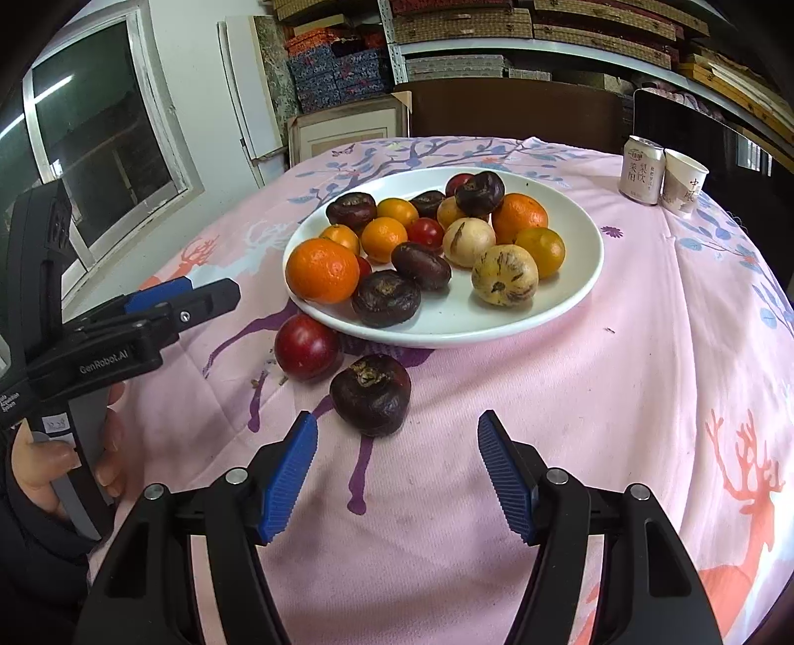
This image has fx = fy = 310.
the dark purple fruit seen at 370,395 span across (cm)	4
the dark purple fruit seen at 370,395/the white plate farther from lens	white plate
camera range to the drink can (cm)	27
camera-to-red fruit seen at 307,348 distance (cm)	17
